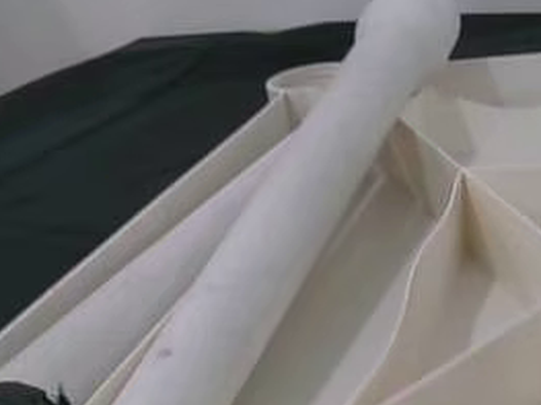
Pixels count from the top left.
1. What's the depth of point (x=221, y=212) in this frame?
35.4 centimetres
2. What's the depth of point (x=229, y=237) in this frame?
29.6 centimetres
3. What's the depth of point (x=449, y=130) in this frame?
43.0 centimetres
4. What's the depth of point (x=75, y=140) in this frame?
63.4 centimetres
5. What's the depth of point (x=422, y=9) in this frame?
43.8 centimetres
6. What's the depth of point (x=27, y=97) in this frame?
77.4 centimetres
